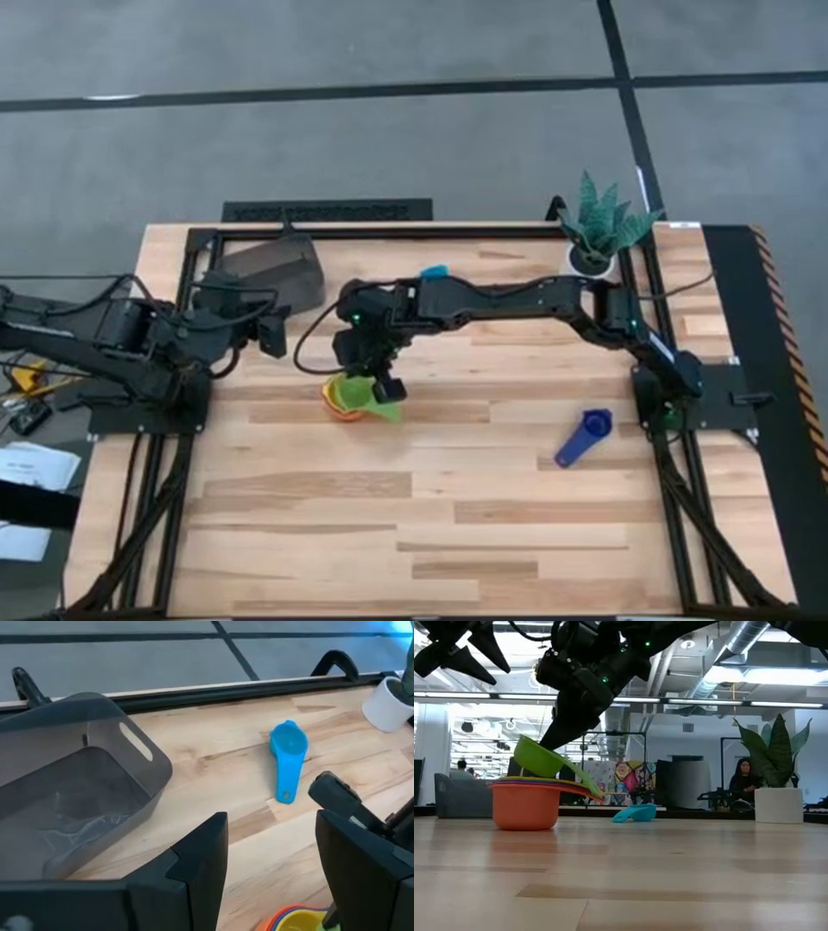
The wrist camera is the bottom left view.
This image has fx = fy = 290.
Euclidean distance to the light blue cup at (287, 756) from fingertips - 342 millimeters.
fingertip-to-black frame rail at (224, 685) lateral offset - Left: 48 millimeters.
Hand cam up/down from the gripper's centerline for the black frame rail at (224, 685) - Up.
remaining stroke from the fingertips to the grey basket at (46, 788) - 193 millimeters.
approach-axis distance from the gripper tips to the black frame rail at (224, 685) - 437 millimeters.
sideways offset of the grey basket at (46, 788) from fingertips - Left: 229 millimeters.
